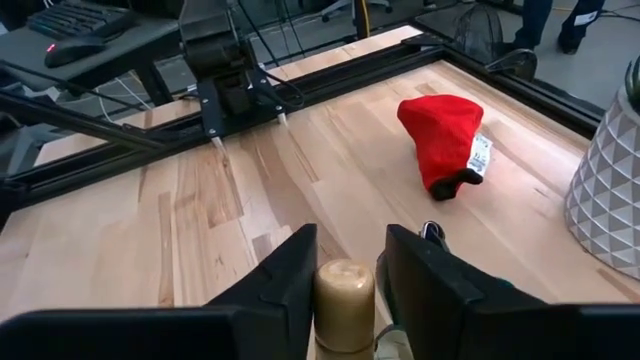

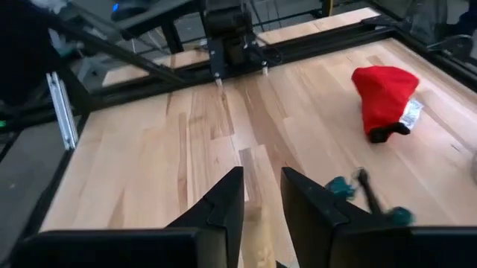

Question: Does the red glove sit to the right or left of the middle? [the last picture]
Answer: Right

